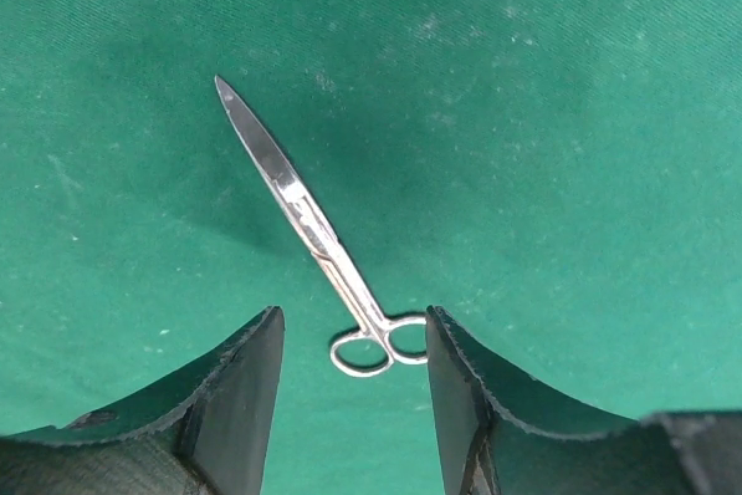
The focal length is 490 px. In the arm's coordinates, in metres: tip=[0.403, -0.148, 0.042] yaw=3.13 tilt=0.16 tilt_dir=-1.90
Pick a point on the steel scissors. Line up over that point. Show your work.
Steel scissors: at (310, 220)
Going straight down, the gripper lands at: (354, 260)
Offset right in the image ≈ -0.014 m
Offset up in the image ≈ 0.019 m
Image right, in the arm's axes = (cos(yaw), sin(yaw)) = (cos(3.13), sin(3.13)) = (-1.000, 0.012)
Image up, in the arm's axes = (-sin(yaw), cos(yaw)) = (-0.012, -1.000)
Move = offset right × image right + offset up × image up = -0.014 × (-1.000, 0.012) + 0.019 × (-0.012, -1.000) = (0.014, -0.019) m
Target = tip + move = (0.403, -0.148) + (0.014, -0.019) = (0.417, -0.167) m
Distance to move = √(0.014² + (-0.019)²) = 0.024 m
Already lined up (within 0.02 m)? 0.024 ≥ 0.02, so no
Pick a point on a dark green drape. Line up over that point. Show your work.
Dark green drape: at (573, 154)
Going straight down, the gripper lands at: (354, 260)
Offset right in the image ≈ 0.066 m
Offset up in the image ≈ 0.041 m
Image right, in the arm's axes = (cos(yaw), sin(yaw)) = (cos(3.13), sin(3.13)) = (-1.000, 0.012)
Image up, in the arm's axes = (-sin(yaw), cos(yaw)) = (-0.012, -1.000)
Move = offset right × image right + offset up × image up = 0.066 × (-1.000, 0.012) + 0.041 × (-0.012, -1.000) = (-0.066, -0.040) m
Target = tip + move = (0.403, -0.148) + (-0.066, -0.040) = (0.337, -0.188) m
Distance to move = √((-0.066)² + (-0.040)²) = 0.077 m
Already lined up (within 0.02 m)? 0.077 ≥ 0.02, so no
